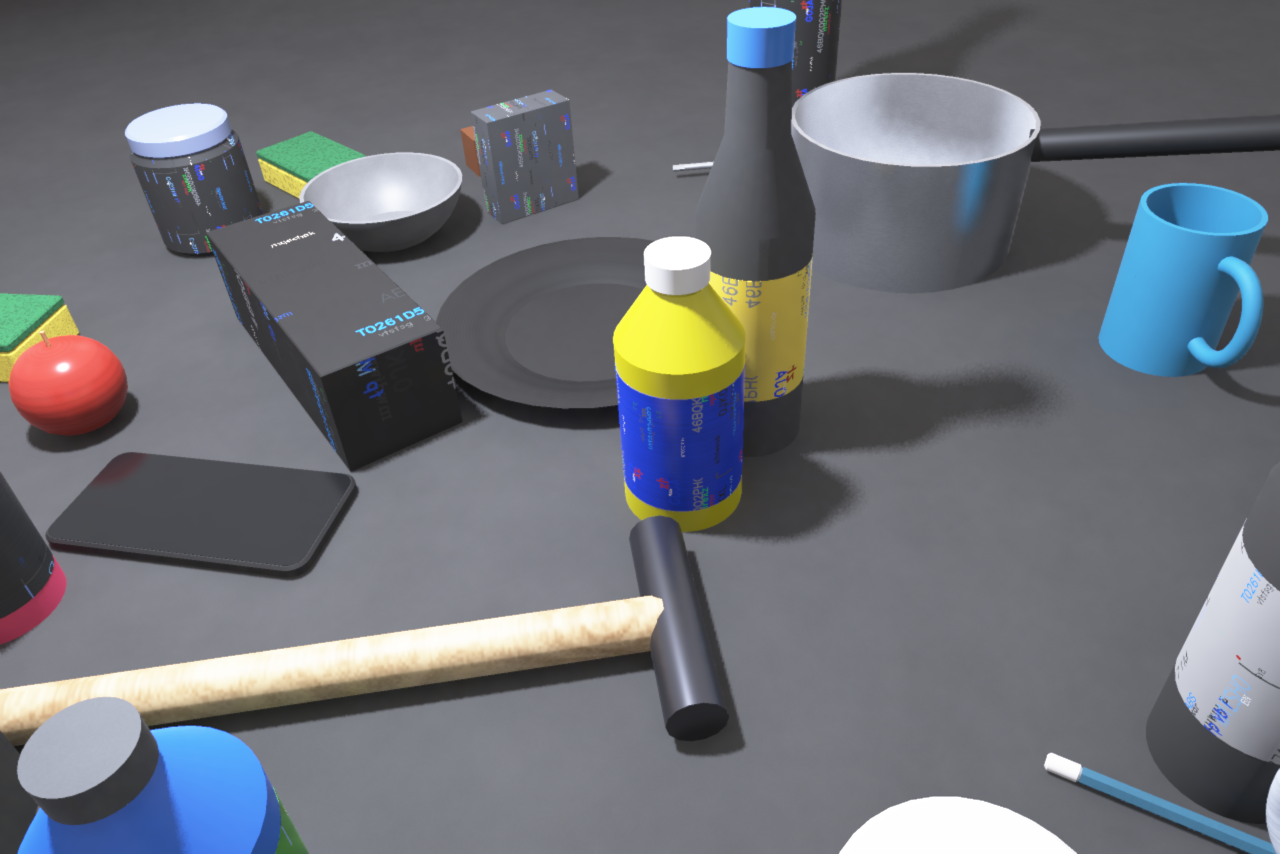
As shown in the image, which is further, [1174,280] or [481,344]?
[481,344]

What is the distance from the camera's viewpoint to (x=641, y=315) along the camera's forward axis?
443mm

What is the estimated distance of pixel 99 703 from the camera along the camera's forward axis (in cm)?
26.1

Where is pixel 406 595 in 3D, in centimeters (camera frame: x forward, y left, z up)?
(47.7, 11.6, -8.4)

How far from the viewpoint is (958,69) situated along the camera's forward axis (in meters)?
1.004

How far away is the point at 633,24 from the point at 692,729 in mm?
990

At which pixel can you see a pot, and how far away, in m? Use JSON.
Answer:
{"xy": [956, 203], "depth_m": 0.628}

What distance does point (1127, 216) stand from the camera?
0.743 m

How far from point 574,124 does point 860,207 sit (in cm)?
39.2

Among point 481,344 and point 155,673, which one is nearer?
point 155,673

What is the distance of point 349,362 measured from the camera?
51.6 centimetres

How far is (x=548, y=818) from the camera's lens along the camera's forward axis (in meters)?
0.383

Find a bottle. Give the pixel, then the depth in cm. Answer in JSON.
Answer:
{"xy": [681, 391], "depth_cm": 44.4}

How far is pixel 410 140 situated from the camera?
92.5 centimetres

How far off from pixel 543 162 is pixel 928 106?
0.306 m

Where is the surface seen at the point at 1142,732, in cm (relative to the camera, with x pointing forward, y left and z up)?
(40.0, -21.0, -12.7)

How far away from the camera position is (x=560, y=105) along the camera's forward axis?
0.753 m

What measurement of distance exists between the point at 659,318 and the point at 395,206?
0.441 m

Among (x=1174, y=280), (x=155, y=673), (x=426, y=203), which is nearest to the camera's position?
(x=155, y=673)
